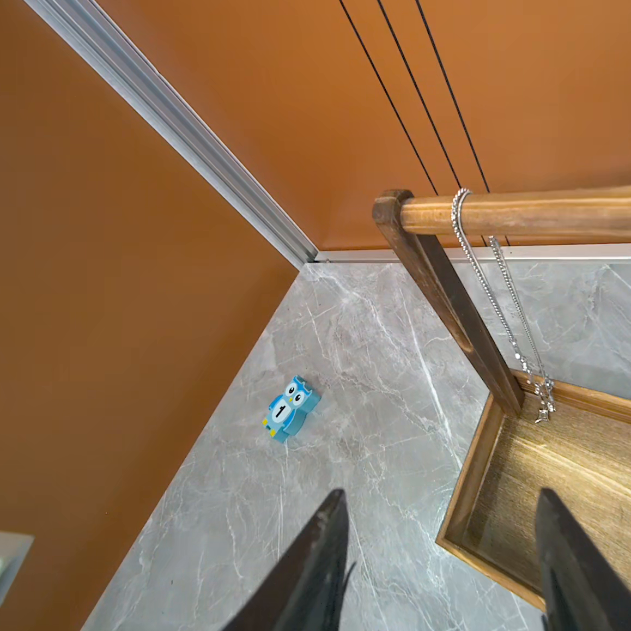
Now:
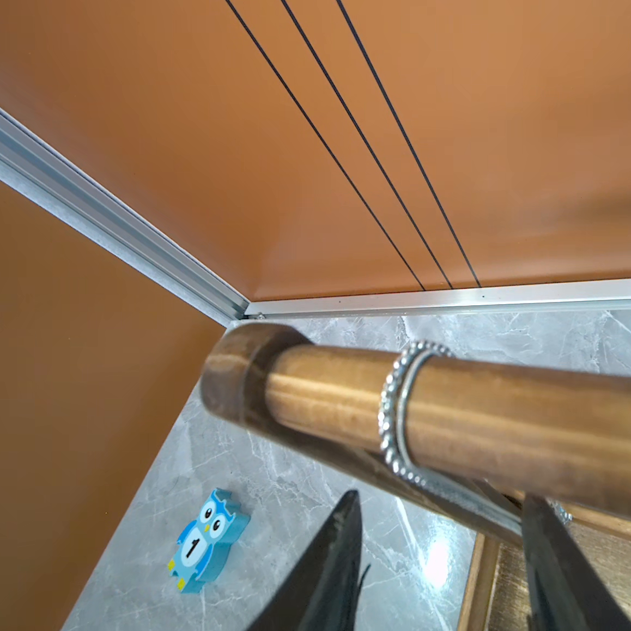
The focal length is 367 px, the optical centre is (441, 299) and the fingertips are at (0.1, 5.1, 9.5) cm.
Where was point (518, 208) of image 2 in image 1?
[542, 178]
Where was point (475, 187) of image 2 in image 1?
[510, 159]
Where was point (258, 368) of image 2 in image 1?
[398, 201]
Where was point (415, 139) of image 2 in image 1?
[467, 119]
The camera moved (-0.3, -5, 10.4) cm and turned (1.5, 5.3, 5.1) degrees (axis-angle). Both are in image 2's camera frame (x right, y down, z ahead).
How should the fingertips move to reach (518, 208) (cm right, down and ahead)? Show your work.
Same point in image 1: (542, 178)
Lens distortion: small, but non-square pixels can throw off triangulation
Estimated depth ≈ 32.1 cm
Right of the camera ≈ 6.7 cm
Down from the camera ≈ -7.5 cm
Offset = (right, down, depth) − fingertips = (6.7, -7.5, 32.1) − (0.1, 5.1, 9.5) = (6.6, -12.6, 22.6) cm
Between the fingers? no
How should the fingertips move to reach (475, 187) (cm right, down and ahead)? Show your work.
Same point in image 1: (510, 159)
Lens distortion: small, but non-square pixels can throw off triangulation
Estimated depth ≈ 31.3 cm
Right of the camera ≈ 2.9 cm
Down from the camera ≈ -9.0 cm
Offset = (right, down, depth) − fingertips = (2.9, -9.0, 31.3) − (0.1, 5.1, 9.5) = (2.8, -14.1, 21.8) cm
Between the fingers? no
